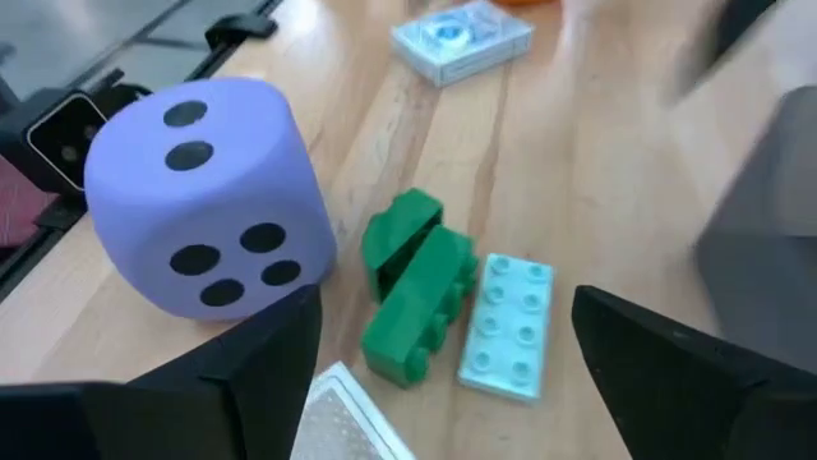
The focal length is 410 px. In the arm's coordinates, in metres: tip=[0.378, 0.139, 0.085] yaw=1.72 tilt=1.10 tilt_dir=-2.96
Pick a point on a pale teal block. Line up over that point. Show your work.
Pale teal block: pixel (507, 325)
Going straight down, the gripper lands at: (449, 408)
Offset right in the picture: about 0.027 m
Offset up in the picture: about 0.031 m
Picture right, in the arm's axes = (cos(yaw), sin(yaw)) = (cos(1.72), sin(1.72)) = (-0.149, 0.989)
Picture up, in the arm's axes = (-sin(yaw), cos(yaw)) = (-0.989, -0.149)
Move = offset right * picture right + offset up * picture up = 0.027 * (-0.149, 0.989) + 0.031 * (-0.989, -0.149) = (-0.035, 0.022) m
Goal = tip + move = (0.378, 0.139) + (-0.035, 0.022) = (0.343, 0.161) m
Length of the move = sqrt((-0.035)^2 + 0.022^2) = 0.041 m
Lined up to begin with (within 0.02 m)? 0.041 >= 0.02, so no
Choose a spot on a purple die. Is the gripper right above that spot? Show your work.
Purple die: pixel (208, 192)
Going straight down, the gripper lands at: (449, 408)
Offset right in the picture: about -0.080 m
Offset up in the picture: about 0.044 m
Picture right, in the arm's axes = (cos(yaw), sin(yaw)) = (cos(1.72), sin(1.72)) = (-0.149, 0.989)
Picture up, in the arm's axes = (-sin(yaw), cos(yaw)) = (-0.989, -0.149)
Move = offset right * picture right + offset up * picture up = -0.080 * (-0.149, 0.989) + 0.044 * (-0.989, -0.149) = (-0.032, -0.086) m
Goal = tip + move = (0.378, 0.139) + (-0.032, -0.086) = (0.346, 0.053) m
Length of the move = sqrt((-0.032)^2 + (-0.086)^2) = 0.092 m
Lined up (within 0.02 m)? 0.092 >= 0.02, so no
